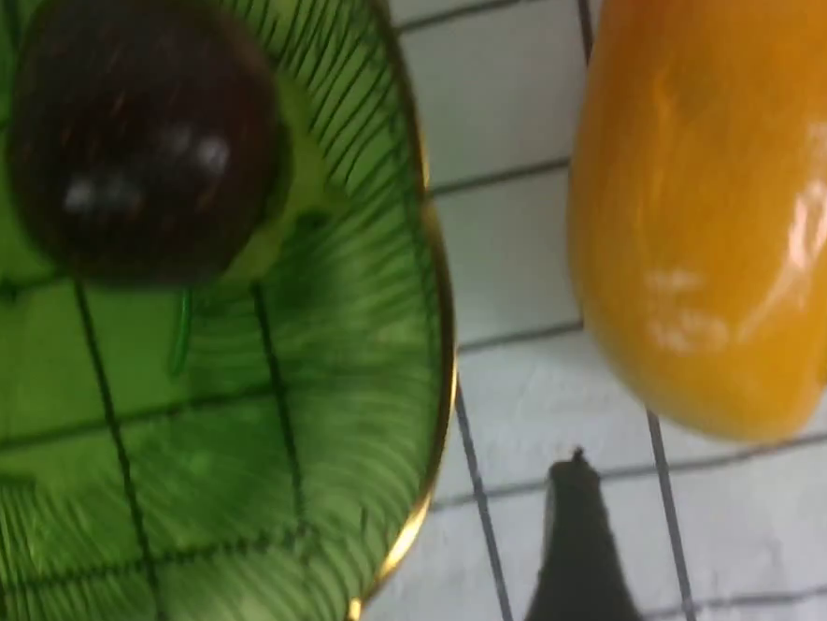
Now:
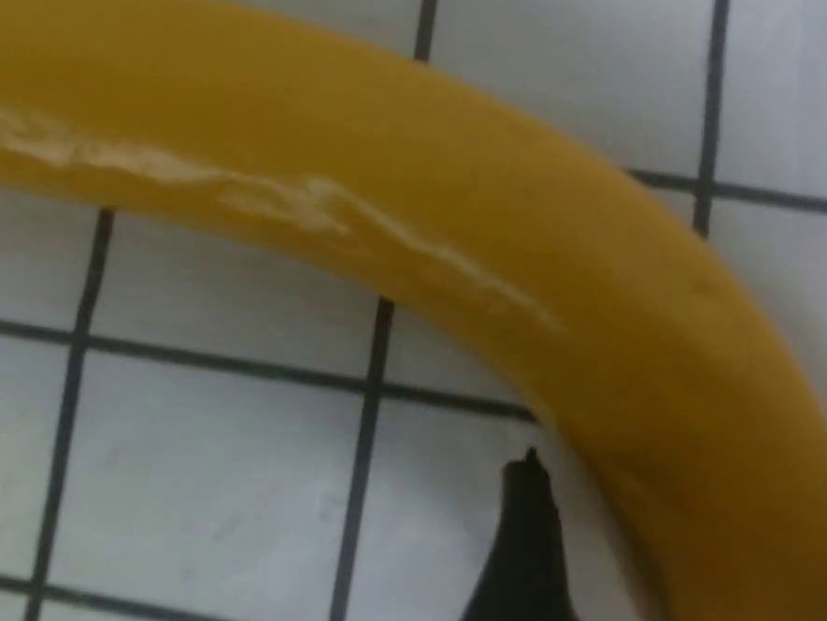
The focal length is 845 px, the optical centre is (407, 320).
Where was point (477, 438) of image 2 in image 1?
out of view
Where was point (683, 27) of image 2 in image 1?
out of view
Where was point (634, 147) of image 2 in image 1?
out of view
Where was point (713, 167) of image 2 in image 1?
out of view
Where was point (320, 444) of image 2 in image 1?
out of view
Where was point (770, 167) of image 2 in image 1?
out of view
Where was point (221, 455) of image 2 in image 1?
out of view
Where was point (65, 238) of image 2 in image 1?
out of view
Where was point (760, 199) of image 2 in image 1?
out of view
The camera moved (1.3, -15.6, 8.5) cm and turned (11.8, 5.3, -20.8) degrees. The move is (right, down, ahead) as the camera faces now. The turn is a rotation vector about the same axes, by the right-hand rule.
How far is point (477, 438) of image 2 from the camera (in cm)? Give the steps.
Match in image 1: out of view, so can't triangulate
Depth ≈ 16.0 cm
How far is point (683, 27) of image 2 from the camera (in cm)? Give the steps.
Match in image 1: out of view, so can't triangulate
Depth ≈ 15.6 cm
